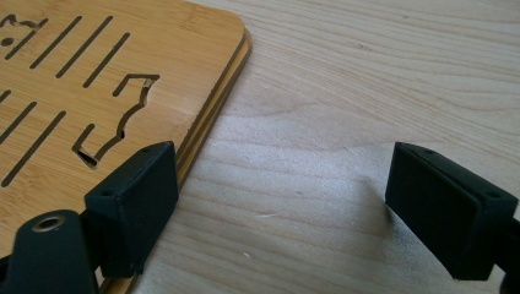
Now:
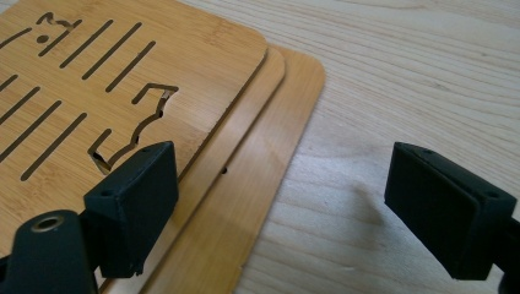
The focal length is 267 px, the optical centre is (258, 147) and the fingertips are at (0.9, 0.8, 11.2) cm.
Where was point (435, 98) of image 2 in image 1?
[358, 58]
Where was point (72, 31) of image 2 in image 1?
[39, 30]
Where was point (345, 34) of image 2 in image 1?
[275, 5]
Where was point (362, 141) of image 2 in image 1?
[285, 100]
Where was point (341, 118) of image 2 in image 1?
[267, 80]
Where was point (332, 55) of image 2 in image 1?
[262, 24]
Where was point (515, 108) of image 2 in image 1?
[431, 63]
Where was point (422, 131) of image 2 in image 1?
[343, 88]
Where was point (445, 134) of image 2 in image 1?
[365, 89]
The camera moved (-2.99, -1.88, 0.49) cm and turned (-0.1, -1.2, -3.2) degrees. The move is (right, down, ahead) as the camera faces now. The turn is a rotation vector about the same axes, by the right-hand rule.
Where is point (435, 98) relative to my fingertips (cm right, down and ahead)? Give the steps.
Same point in image 1: (358, 58)
Lens distortion: small
With the camera's turn undone = (358, 58) rotated by (0.1, 1.2, 3.2) degrees = (369, 63)
Parallax in x = 369 - 435 = -66 px
Pixels from centre = 369 - 258 = 111 px
Depth = (focal length * move right - pixels from centre * move ahead) / parallax = (267 * (-2.99) - 111 * 0.49) / (-66) = (-798.33 - 54.39) / (-66) = -852.72 / (-66) = 12.9 cm
Right of the camera ≈ 8.7 cm
Down from the camera ≈ -2.4 cm
From the fingertips = (right, down, depth) - fingertips = (8.7, -2.4, 12.9) - (0.9, 0.8, 11.2) = (7.8, -3.2, 1.7) cm
Between the fingers? no
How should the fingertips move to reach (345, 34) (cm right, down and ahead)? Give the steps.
Same point in image 1: (275, 5)
Lens distortion: small
With the camera's turn undone = (275, 5) rotated by (0.1, 1.2, 3.2) degrees = (289, 5)
Parallax in x = 289 - 345 = -56 px
Pixels from centre = 289 - 258 = 31 px
Depth = (focal length * move right - pixels from centre * move ahead) / parallax = (267 * (-2.99) - 31 * 0.49) / (-56) = (-798.33 - 15.19) / (-56) = -813.52 / (-56) = 14.5 cm
Right of the camera = (x - centre x) * depth / focal length = (345 - 258) * 14.5 / 267 = 4.7 cm
Down from the camera = (y - centre y) * depth / focal length = (34 - 147) * 14.5 / 267 = -6.1 cm
From the fingertips = (right, down, depth) - fingertips = (4.7, -6.1, 14.5) - (0.9, 0.8, 11.2) = (3.8, -6.9, 3.3) cm
Between the fingers? no
